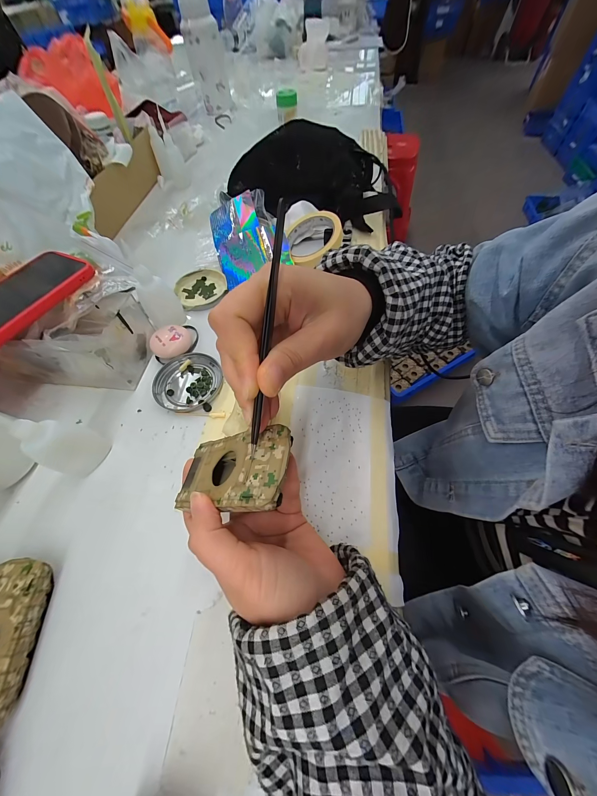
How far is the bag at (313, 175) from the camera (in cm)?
47.7
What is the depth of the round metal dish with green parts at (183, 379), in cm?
31.3
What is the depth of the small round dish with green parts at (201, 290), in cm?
39.5
